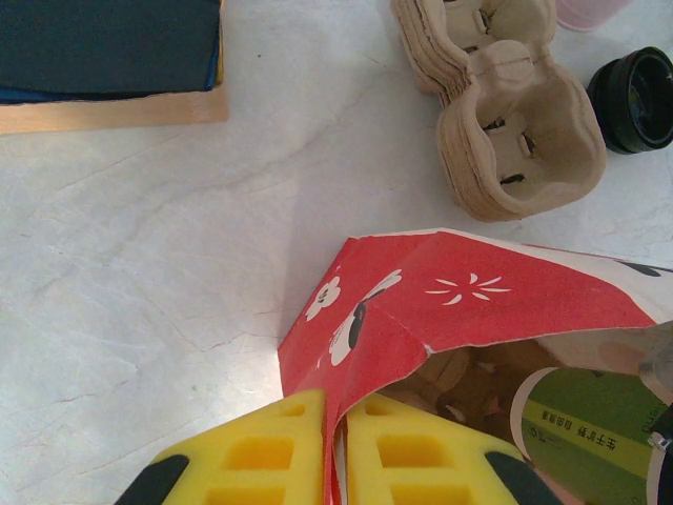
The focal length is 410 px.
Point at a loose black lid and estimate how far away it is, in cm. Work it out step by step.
Position in the image: (636, 100)
Edges: (622, 57), (655, 149)
Apparent size = √((655 - 622)² + (149 - 57)²) = 98 px
Actual size ≈ 8.7 cm
Distance from the camera = focal length · actual size / apparent size = 410 · 8.7 / 98 = 36.4 cm
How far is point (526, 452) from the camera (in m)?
0.233
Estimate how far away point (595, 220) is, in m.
0.397
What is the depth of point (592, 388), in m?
0.202
